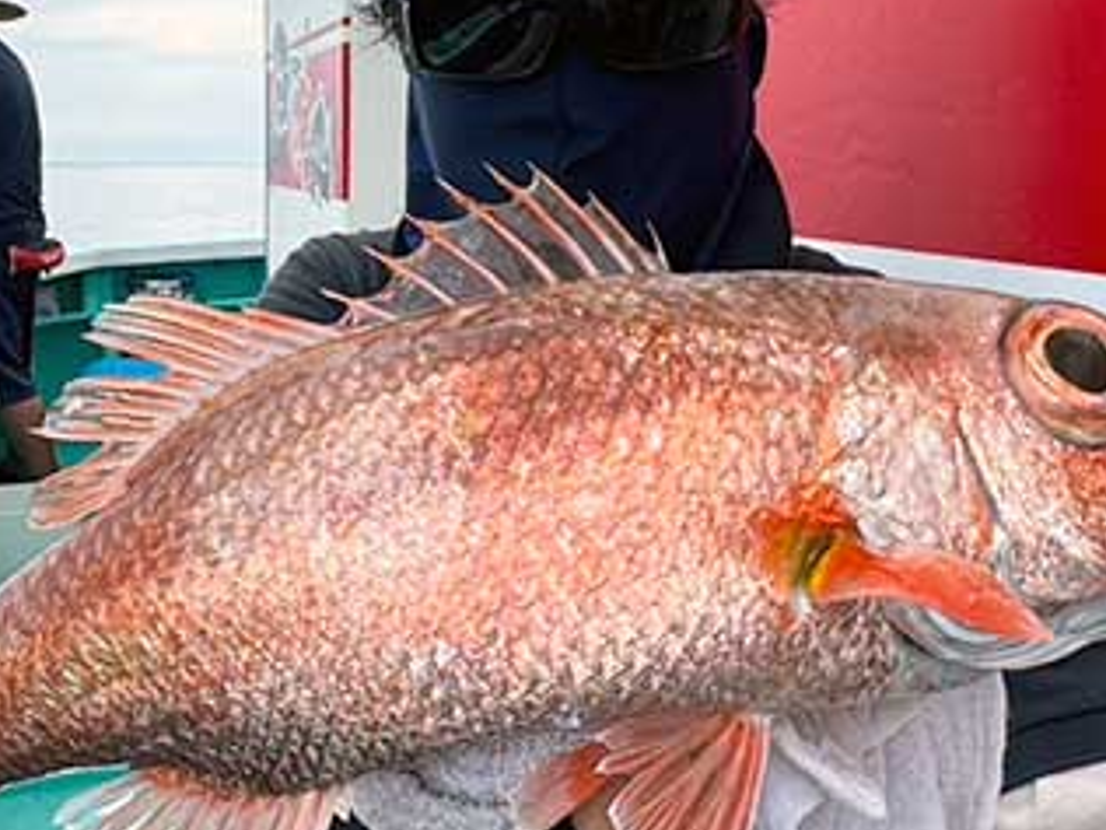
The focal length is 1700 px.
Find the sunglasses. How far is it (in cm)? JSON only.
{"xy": [572, 12], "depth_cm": 73.3}
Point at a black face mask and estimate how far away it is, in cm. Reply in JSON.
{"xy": [603, 141], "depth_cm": 74.5}
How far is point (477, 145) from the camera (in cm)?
72.8
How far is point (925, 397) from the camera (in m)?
0.594
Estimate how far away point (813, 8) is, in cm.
89.3
